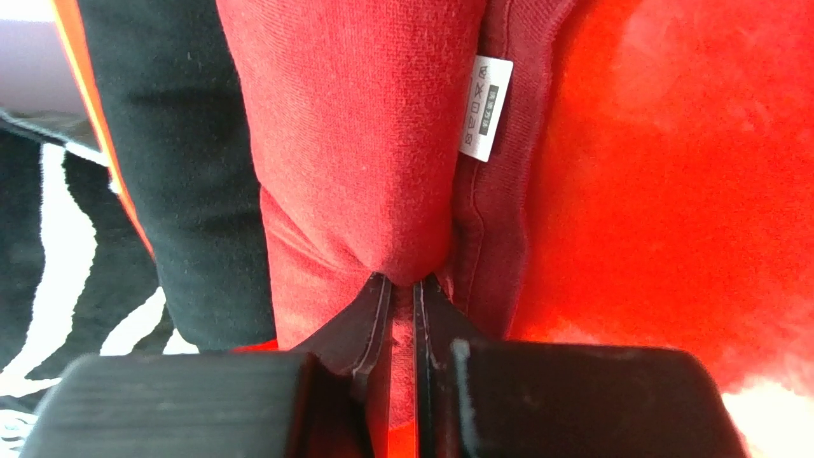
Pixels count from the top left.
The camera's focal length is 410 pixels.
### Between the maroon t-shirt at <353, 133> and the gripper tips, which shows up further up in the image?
the maroon t-shirt at <353, 133>

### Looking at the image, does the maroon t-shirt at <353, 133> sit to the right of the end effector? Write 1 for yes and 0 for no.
0

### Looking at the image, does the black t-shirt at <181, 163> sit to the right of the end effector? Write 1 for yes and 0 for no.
0

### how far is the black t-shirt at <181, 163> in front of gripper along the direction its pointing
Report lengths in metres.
approx. 0.041 metres

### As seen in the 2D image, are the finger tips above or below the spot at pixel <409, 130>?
below

